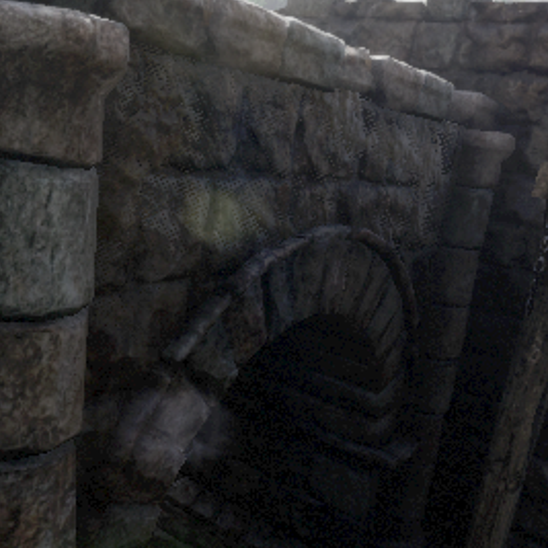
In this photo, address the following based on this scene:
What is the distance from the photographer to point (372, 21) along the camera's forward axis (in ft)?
21.7

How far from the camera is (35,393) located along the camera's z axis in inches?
84.8

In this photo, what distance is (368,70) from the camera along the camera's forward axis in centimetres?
411

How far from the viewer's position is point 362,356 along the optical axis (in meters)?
5.30

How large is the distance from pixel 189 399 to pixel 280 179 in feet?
4.11

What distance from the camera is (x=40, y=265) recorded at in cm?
206

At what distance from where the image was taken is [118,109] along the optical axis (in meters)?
2.51

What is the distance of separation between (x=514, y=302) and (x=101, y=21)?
5.12m

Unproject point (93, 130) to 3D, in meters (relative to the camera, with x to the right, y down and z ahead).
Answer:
(-0.60, -0.47, 2.12)

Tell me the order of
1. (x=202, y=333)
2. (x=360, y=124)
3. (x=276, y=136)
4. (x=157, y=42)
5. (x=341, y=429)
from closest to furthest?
(x=157, y=42) → (x=202, y=333) → (x=276, y=136) → (x=360, y=124) → (x=341, y=429)

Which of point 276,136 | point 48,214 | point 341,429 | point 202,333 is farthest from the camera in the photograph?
point 341,429

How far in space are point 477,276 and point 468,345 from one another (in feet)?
2.20

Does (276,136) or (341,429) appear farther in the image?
(341,429)

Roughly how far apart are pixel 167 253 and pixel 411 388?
11.8 ft

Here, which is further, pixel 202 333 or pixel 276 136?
pixel 276 136

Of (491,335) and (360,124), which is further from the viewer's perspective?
(491,335)

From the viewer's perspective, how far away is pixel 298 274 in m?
3.92

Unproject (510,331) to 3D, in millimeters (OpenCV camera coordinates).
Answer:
(2129, 540, 6267)

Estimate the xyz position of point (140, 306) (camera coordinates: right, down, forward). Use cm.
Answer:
(-60, 15, 286)

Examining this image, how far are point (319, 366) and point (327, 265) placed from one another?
1.75 meters

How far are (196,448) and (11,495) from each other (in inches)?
192

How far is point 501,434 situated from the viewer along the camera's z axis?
520 centimetres

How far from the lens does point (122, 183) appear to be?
2.56 m
